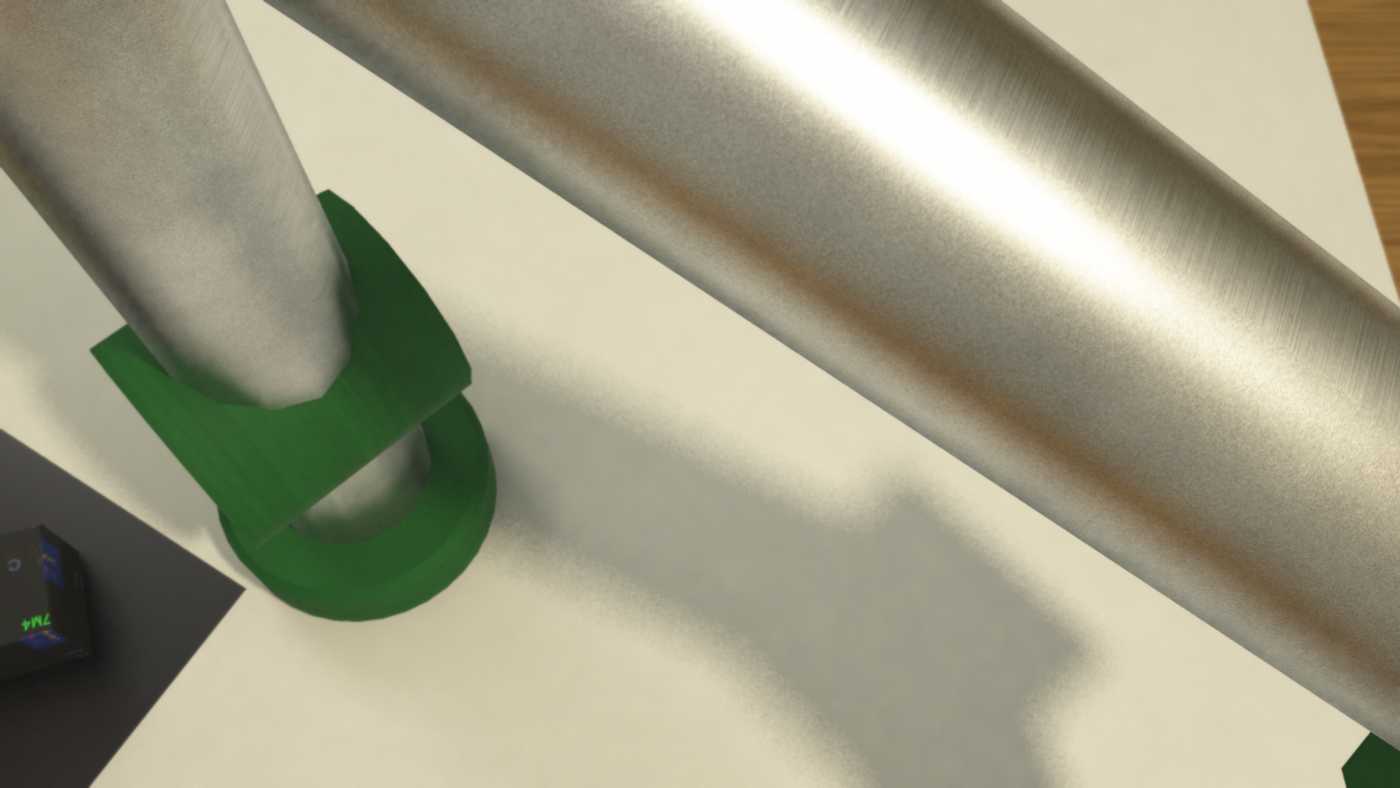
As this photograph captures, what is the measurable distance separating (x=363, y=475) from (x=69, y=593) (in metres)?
0.154

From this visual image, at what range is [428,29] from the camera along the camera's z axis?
0.177 metres

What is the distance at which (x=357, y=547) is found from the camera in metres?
0.508

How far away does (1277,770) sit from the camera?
51.2 cm

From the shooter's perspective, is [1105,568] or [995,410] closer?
[995,410]

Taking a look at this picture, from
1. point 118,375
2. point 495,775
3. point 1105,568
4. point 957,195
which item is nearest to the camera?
point 957,195

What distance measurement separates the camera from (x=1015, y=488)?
8.65 inches

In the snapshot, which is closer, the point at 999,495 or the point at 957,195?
the point at 957,195

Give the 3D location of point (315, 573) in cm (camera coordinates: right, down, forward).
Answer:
(-15.2, 7.1, 50.3)

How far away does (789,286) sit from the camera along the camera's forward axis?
0.634ft

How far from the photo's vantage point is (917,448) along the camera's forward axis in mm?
570

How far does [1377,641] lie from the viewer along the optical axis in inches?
8.39

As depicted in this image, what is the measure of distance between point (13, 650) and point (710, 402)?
30.0 centimetres

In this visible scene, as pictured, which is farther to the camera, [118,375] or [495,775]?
[495,775]

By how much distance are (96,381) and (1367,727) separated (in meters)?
0.526

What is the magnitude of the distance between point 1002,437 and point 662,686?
1.126 feet

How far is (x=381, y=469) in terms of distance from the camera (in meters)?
0.469

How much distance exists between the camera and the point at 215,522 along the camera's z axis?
54.9cm

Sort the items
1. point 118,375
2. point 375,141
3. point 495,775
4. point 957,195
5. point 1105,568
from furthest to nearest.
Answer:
point 375,141 → point 1105,568 → point 495,775 → point 118,375 → point 957,195

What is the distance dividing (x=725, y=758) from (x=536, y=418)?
171mm

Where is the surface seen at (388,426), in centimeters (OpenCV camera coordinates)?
(-10.5, 1.1, 42.7)

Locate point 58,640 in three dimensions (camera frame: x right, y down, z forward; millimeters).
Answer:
(-252, 97, 500)

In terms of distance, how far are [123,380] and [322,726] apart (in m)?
0.187
